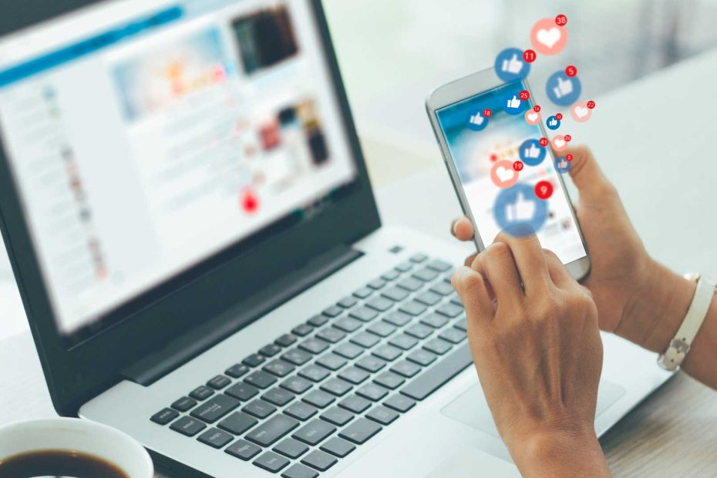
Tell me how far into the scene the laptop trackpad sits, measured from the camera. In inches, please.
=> Approx. 32 inches.
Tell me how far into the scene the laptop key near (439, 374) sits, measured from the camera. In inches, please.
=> Approx. 33 inches.
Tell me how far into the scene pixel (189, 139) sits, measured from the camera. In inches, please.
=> Approx. 34 inches.
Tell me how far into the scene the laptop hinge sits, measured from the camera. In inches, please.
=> Approx. 35 inches.
